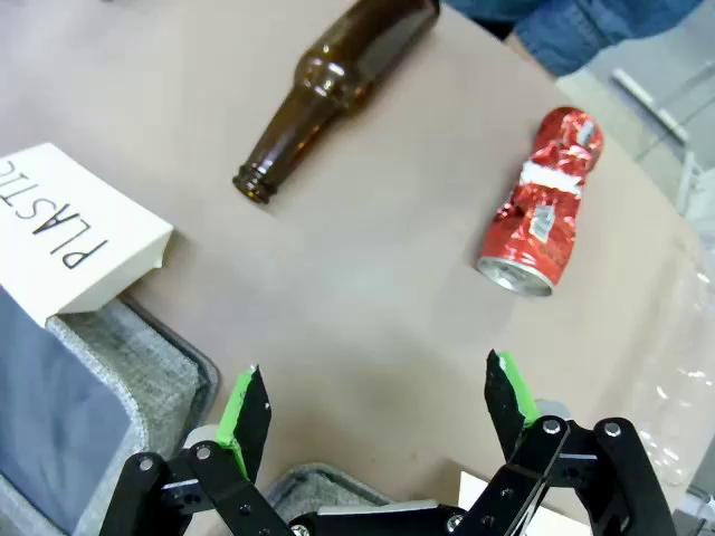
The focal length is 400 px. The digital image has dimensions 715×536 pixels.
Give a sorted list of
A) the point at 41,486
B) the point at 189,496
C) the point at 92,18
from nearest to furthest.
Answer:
the point at 189,496 < the point at 41,486 < the point at 92,18

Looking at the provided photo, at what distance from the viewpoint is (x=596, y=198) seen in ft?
0.941

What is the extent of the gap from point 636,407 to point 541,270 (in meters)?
0.177

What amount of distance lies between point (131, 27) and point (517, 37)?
14.40 inches

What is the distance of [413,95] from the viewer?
276mm

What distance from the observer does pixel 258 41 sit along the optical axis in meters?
0.266

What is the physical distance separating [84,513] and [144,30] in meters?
0.373

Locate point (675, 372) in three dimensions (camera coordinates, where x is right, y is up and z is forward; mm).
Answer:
(287, -88, 283)

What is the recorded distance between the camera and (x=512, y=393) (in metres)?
0.114

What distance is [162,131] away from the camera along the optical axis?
0.251 meters

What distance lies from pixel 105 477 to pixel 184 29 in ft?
1.096

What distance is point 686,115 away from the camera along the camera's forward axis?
1.200 meters

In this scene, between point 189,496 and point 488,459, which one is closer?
point 189,496

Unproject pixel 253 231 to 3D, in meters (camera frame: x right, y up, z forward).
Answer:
(-0.066, 0.028, 0.252)

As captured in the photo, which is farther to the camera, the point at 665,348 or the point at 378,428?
the point at 665,348

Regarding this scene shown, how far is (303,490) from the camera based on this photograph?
0.219 metres

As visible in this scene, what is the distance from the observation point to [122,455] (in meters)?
0.212
